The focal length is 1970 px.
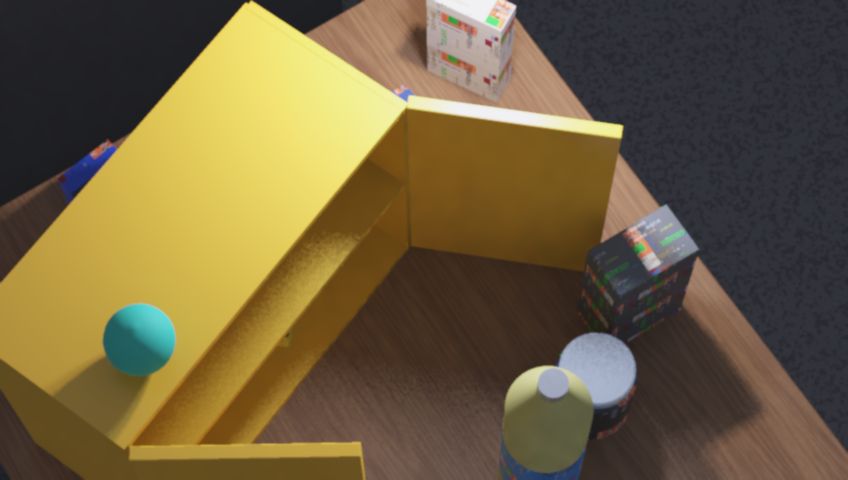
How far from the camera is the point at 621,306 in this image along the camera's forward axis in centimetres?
208.9

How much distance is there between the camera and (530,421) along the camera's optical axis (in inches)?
75.60

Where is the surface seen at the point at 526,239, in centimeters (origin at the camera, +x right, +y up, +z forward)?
(11.5, 0.1, 219.8)

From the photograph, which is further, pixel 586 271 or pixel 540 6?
pixel 540 6

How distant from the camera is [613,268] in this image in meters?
2.067

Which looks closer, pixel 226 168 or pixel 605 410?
pixel 226 168

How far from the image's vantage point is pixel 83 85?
9.526 feet

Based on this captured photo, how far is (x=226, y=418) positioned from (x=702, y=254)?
1.235 m

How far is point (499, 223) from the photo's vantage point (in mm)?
2169

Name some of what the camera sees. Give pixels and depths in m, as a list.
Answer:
- jar (603, 378): 2.085 m

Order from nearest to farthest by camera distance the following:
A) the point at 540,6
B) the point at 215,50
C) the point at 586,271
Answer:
the point at 215,50, the point at 586,271, the point at 540,6

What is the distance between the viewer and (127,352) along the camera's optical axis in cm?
178.4

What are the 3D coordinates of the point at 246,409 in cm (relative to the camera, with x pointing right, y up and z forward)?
(-19.7, -18.9, 218.9)

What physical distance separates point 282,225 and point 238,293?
8.1 cm

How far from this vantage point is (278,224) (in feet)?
6.221

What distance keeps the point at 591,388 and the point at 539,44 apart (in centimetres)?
136.9

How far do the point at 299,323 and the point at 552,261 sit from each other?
11.67 inches

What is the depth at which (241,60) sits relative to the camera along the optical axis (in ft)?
6.449
